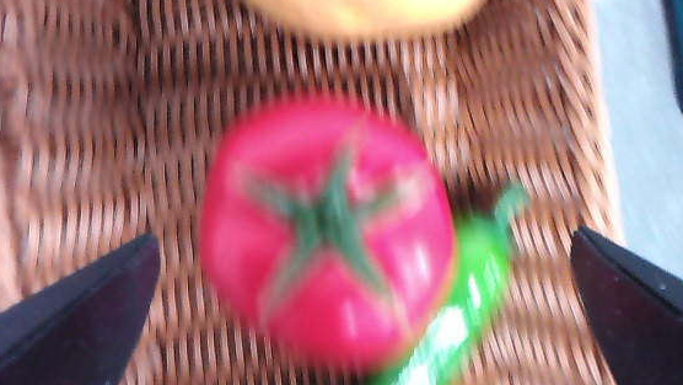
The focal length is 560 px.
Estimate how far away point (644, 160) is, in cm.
25.2
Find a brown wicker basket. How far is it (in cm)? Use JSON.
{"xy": [117, 54], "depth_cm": 21.4}
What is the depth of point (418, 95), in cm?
23.3
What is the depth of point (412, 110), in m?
0.232
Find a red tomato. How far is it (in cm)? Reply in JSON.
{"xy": [327, 228], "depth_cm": 15.6}
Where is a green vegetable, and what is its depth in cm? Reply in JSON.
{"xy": [420, 380], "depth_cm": 19.8}
